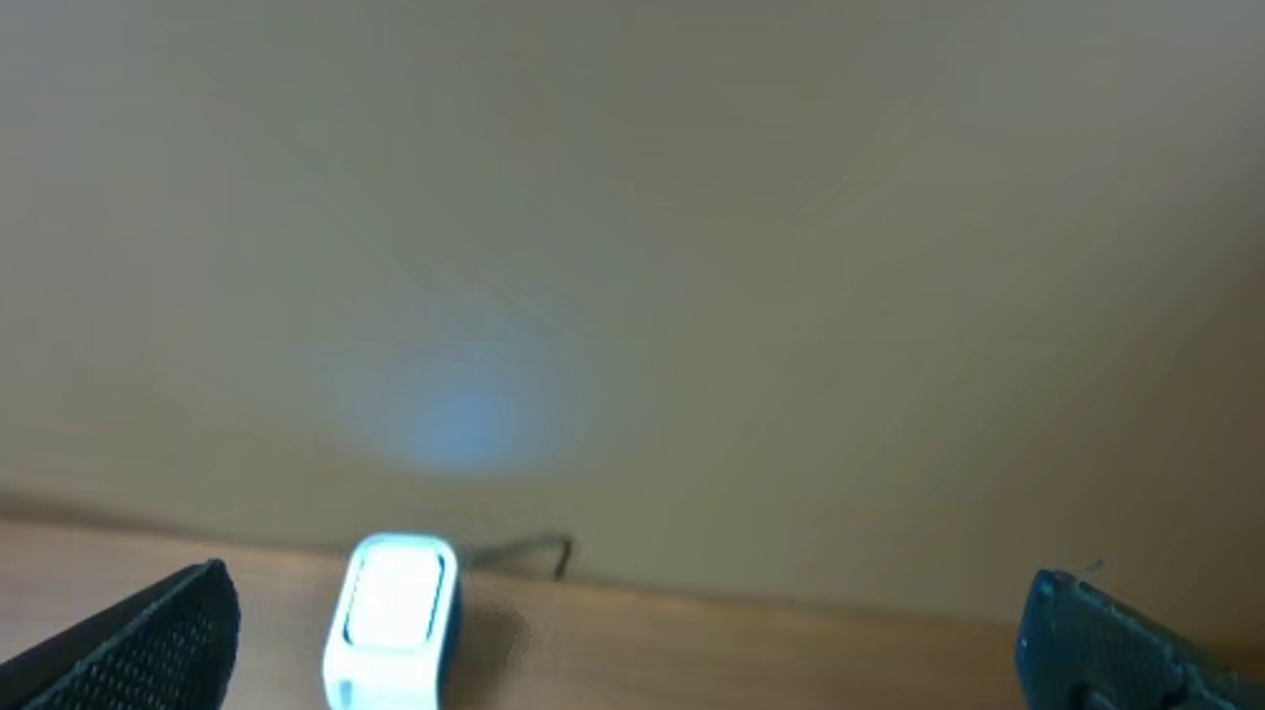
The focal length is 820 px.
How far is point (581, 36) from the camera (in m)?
0.488
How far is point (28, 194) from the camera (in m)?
0.607
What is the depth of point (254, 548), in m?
0.796
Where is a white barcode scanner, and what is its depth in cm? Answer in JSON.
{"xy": [397, 613], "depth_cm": 64.6}
